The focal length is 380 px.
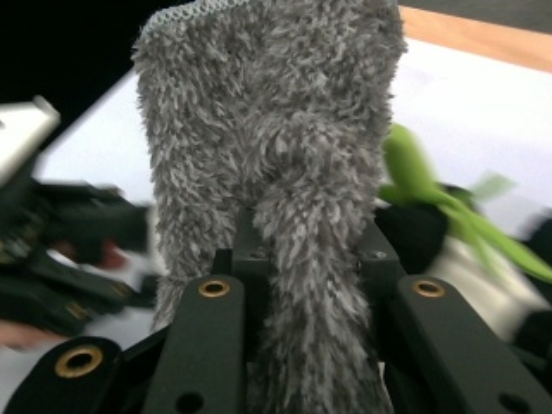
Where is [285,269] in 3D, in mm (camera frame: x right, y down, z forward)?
(2, 13, 77)

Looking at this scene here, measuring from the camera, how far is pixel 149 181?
0.366 metres

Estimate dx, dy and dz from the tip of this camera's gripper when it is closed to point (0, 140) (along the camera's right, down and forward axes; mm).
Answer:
(-125, -35, 46)

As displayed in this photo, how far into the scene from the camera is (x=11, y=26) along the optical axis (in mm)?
471

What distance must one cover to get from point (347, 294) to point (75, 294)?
0.512 feet

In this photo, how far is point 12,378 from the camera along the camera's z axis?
30.1 cm

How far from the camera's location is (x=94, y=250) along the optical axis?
22.9cm

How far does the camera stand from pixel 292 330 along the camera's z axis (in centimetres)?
7.3

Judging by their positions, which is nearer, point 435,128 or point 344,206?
point 344,206

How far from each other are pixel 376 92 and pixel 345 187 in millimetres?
25

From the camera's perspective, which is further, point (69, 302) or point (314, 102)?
point (69, 302)

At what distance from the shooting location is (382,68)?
8.9cm

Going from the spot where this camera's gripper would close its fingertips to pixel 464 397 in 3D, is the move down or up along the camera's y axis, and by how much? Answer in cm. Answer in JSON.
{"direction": "down", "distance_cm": 1.8}

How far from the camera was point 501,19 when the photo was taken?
1.271 m

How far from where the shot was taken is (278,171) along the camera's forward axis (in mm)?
89

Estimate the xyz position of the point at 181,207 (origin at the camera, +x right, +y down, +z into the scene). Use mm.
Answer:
(-25, 0, 100)

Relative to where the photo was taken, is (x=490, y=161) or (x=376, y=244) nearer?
(x=376, y=244)

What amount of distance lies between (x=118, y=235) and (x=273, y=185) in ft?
0.561

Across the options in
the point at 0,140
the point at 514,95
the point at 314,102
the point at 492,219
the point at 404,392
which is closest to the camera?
the point at 404,392

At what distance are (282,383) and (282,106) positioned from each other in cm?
6.2

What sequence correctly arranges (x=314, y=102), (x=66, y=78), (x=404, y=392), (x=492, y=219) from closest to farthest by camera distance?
(x=404, y=392), (x=314, y=102), (x=492, y=219), (x=66, y=78)

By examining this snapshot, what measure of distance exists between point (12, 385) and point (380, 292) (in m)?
0.348

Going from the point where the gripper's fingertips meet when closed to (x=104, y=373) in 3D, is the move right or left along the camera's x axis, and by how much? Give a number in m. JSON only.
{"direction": "left", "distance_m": 0.031}

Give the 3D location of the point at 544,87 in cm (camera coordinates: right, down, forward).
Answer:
(21.7, -9.7, 30.6)

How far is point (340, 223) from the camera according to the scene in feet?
0.260

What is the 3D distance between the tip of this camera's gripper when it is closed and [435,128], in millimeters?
247

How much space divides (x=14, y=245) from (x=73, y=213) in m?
0.039
